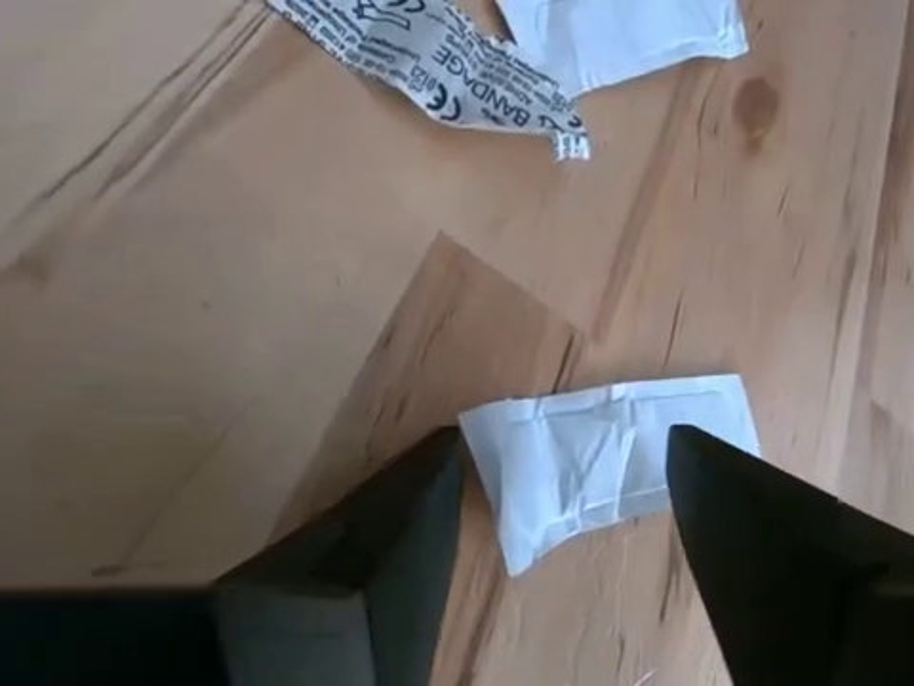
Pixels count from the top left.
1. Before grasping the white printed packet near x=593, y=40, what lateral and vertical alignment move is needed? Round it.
Move 1 centimetre right and 7 centimetres up to align with the white printed packet near x=593, y=40.
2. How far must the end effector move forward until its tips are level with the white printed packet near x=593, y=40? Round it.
5 centimetres ahead.
